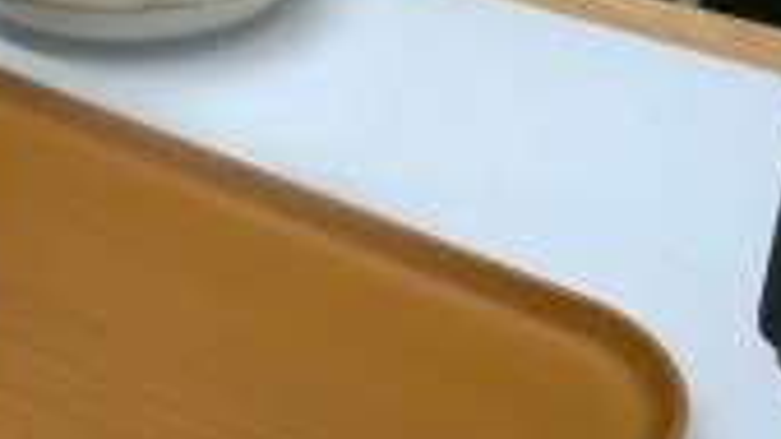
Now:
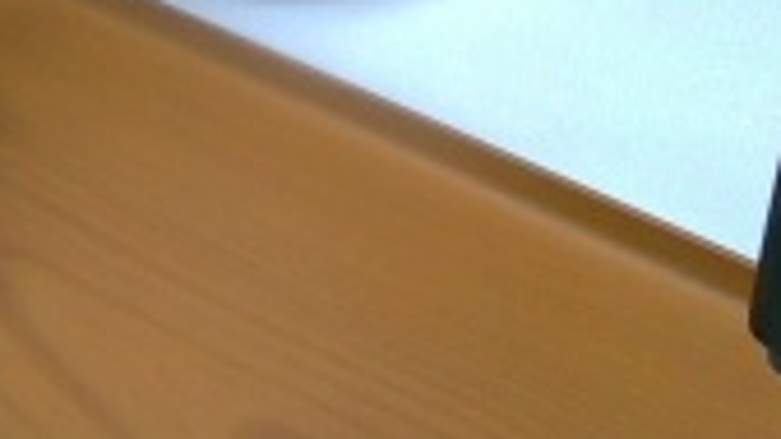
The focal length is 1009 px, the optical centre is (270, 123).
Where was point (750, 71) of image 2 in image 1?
[587, 120]
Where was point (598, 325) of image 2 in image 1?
[444, 366]
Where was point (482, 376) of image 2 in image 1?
[335, 422]
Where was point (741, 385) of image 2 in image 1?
[574, 413]
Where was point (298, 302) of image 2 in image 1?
[159, 363]
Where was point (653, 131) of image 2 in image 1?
[496, 180]
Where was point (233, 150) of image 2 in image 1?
[97, 219]
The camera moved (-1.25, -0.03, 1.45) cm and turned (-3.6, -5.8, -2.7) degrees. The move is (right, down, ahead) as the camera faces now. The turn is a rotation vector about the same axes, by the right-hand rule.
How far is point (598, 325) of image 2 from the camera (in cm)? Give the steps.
In image 1: (444, 366)
Lens distortion: small
With the camera's turn undone = (444, 366) rotated by (3.6, 5.8, 2.7) degrees = (538, 315)
Disparity in x = 538 − 598 = -60 px
Pixels from centre = 538 − 270 = 268 px
Depth = (focal length × move right − pixels from centre × move ahead) / disparity = (1009 × (-1.25) − 268 × 1.45) / (-60) = (-1261.25 − 388.6) / (-60) = -1649.85 / (-60) = 27.5 cm
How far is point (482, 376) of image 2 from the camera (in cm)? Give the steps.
In image 1: (335, 422)
Lens distortion: small
With the camera's turn undone = (335, 422) rotated by (3.6, 5.8, 2.7) degrees = (424, 362)
Disparity in x = 424 − 482 = -58 px
Pixels from centre = 424 − 270 = 154 px
Depth = (focal length × move right − pixels from centre × move ahead) / disparity = (1009 × (-1.25) − 154 × 1.45) / (-58) = (-1261.25 − 223.3) / (-58) = -1484.55 / (-58) = 25.6 cm
